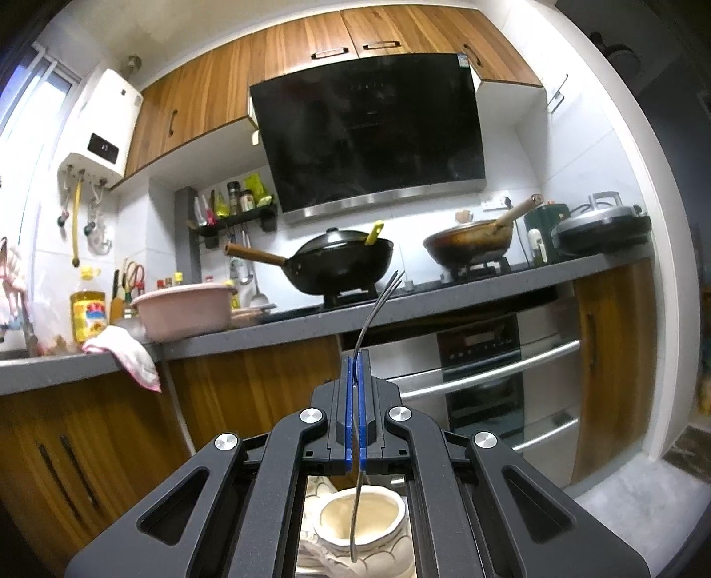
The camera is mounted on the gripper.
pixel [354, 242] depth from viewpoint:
72.9 centimeters
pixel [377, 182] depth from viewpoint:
105.6 centimeters
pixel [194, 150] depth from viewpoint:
88.2 centimeters
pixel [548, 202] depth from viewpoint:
89.2 centimeters
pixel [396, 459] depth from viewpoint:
6.8 centimeters
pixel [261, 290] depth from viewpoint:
116.6 centimeters
